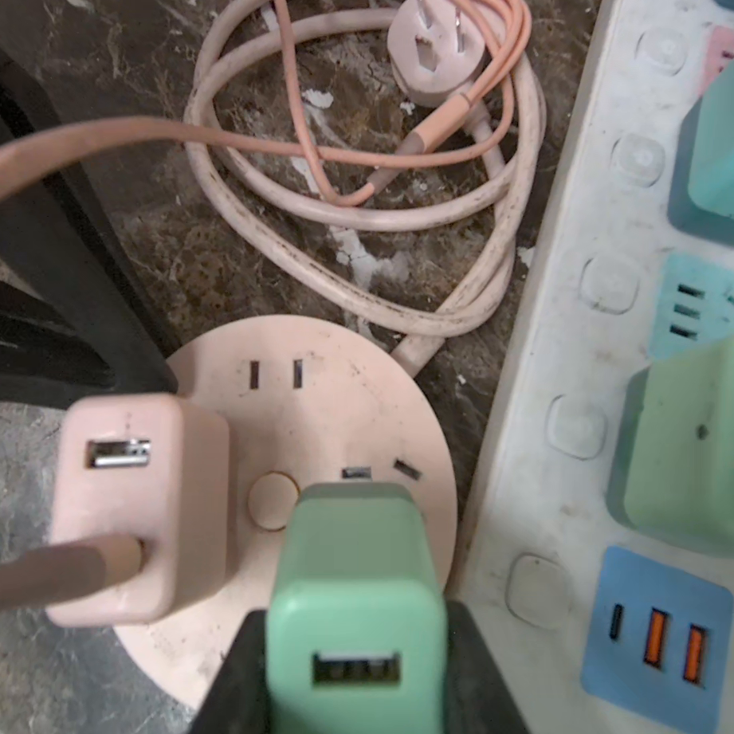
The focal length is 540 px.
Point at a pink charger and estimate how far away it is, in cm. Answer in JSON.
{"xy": [136, 510], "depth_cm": 10.9}
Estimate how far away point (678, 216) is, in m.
0.159
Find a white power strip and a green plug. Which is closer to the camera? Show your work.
White power strip: at (586, 352), depth ≈ 15.5 cm
Green plug: at (351, 561), depth ≈ 8.2 cm
Compare the depths: 8.2 < 15.5
Closer: green plug
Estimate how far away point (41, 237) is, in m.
0.110
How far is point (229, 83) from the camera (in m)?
0.215
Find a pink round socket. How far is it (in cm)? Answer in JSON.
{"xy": [339, 394], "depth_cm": 15.4}
